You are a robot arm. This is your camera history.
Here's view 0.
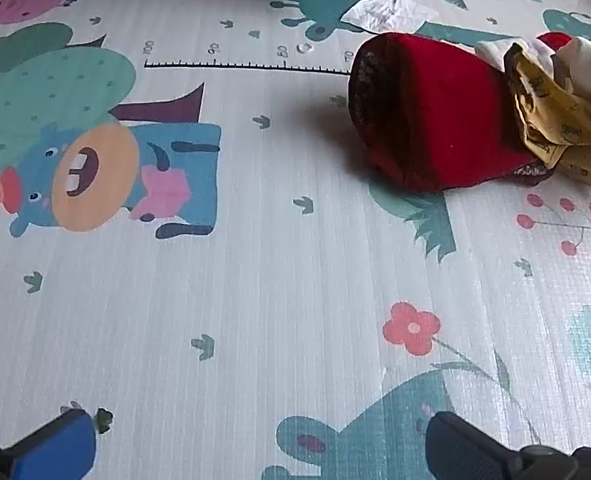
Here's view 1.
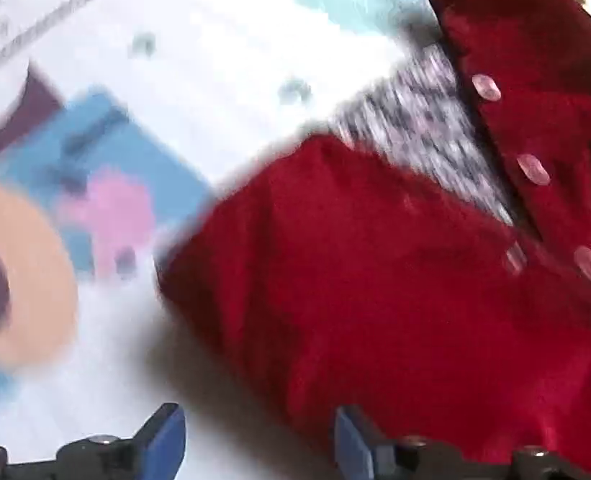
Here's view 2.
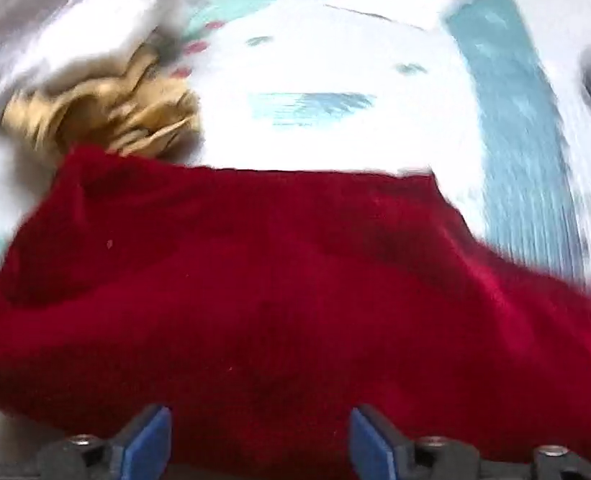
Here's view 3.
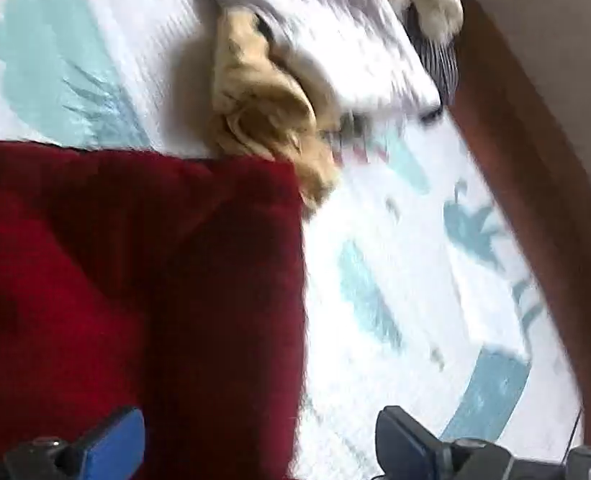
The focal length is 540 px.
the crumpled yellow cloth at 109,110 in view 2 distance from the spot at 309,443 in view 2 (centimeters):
29.7
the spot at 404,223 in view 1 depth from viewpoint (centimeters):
28.6
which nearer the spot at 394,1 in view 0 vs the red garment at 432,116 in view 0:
red garment at 432,116 in view 0
